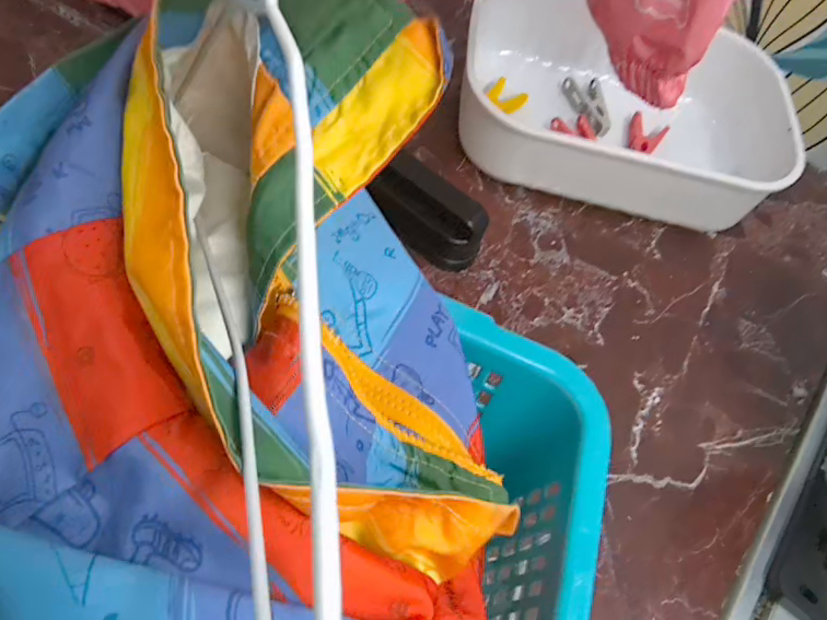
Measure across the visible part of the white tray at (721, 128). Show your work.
True span ~ 25.2 cm
Opposite edges: (465, 64), (803, 152)
Span in the image = sqrt((803 - 465)**2 + (152 - 64)**2) = 349 px
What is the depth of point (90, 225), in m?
0.249
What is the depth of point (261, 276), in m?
0.240
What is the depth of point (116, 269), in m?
0.242
